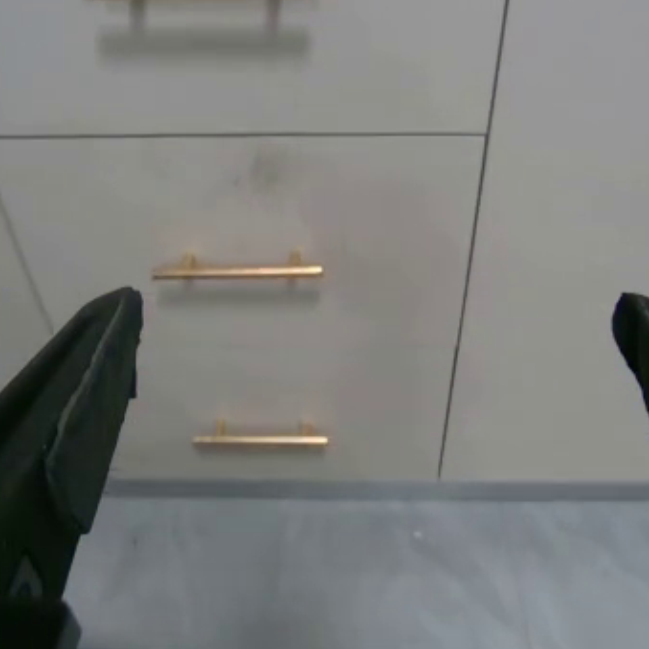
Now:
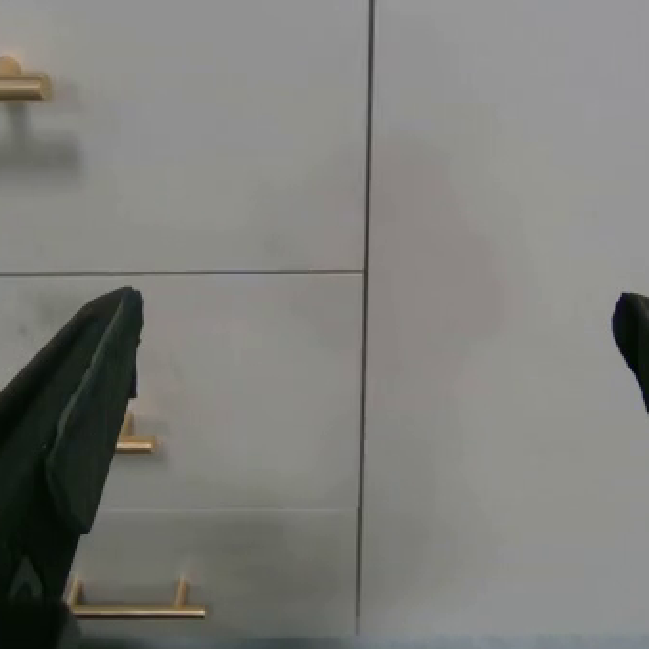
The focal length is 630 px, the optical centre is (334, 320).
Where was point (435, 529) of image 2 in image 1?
[510, 376]
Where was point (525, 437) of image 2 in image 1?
[586, 287]
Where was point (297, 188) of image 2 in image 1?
[445, 68]
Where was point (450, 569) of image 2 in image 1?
[519, 417]
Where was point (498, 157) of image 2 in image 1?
[583, 45]
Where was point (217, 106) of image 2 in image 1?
[402, 5]
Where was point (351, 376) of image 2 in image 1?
[462, 226]
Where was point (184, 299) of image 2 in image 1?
[354, 157]
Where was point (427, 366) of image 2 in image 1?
[518, 219]
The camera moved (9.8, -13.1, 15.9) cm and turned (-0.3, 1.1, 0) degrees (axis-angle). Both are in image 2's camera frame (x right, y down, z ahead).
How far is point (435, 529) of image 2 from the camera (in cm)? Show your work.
Same point in image 1: (510, 376)
Lens distortion: small
Corrected for the turn = (510, 376) rotated by (0.3, -1.1, 0) degrees = (497, 372)
Parallax in y = 372 - 529 = -157 px
Pixels from centre = 372 - 320 = 52 px
Depth = (focal length · move down - pixels from centre · move ahead) / parallax = (630 · (-13.1) - 52 · 15.9) / (-157) = (-8253 - 826.8) / (-157) = -9079.8 / (-157) = 57.8 cm
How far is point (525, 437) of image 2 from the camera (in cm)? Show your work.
Same point in image 1: (586, 287)
Lens distortion: small
Corrected for the turn = (586, 287) rotated by (0.3, -1.1, 0) degrees = (572, 284)
Parallax in y = 284 - 437 = -153 px
Pixels from centre = 284 - 320 = -36 px
Depth = (focal length · move down - pixels from centre · move ahead) / parallax = (630 · (-13.1) - (-36) · 15.9) / (-153) = (-8253 - (-572.4)) / (-153) = -7680.6 / (-153) = 50.2 cm
